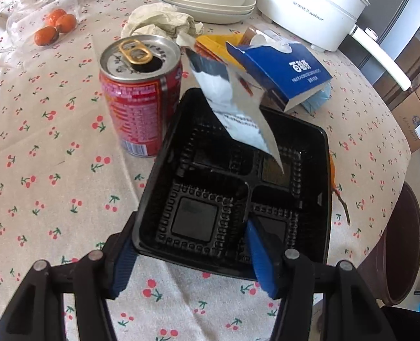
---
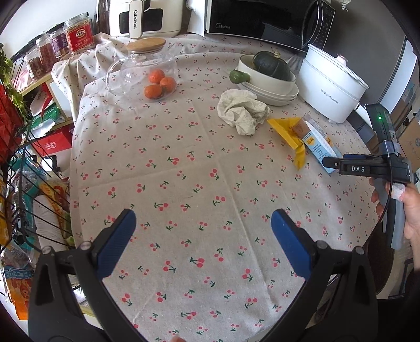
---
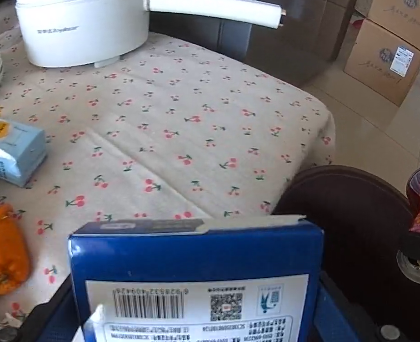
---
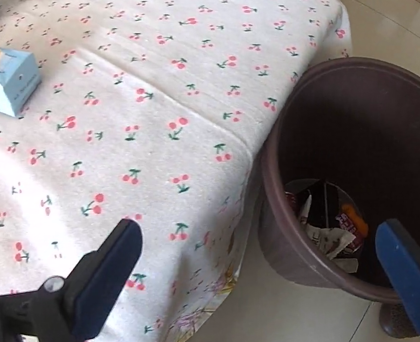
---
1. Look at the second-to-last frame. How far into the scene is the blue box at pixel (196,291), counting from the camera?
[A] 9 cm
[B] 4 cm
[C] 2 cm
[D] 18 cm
[A]
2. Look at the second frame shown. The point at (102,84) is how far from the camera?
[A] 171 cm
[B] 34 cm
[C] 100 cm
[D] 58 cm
[B]
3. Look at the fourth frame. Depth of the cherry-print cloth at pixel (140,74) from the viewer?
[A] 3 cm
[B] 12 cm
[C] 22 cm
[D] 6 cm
[C]
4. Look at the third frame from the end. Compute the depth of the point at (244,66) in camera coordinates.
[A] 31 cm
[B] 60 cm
[A]
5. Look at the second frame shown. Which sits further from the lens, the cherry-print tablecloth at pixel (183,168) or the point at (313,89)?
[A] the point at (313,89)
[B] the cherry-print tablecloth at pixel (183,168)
[A]
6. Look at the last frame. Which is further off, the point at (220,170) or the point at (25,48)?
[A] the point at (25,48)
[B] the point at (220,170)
[A]
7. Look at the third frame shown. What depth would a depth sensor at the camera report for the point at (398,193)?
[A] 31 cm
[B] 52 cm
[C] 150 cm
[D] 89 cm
[A]
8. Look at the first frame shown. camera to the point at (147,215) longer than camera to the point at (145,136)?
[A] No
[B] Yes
[A]
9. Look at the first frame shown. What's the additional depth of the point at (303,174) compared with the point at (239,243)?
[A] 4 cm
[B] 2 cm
[B]
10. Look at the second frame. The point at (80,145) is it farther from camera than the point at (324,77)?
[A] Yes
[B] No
[B]
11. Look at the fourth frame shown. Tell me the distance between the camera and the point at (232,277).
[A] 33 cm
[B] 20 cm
[A]
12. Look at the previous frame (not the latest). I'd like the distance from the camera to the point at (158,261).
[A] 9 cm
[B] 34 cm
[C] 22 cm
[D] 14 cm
[A]
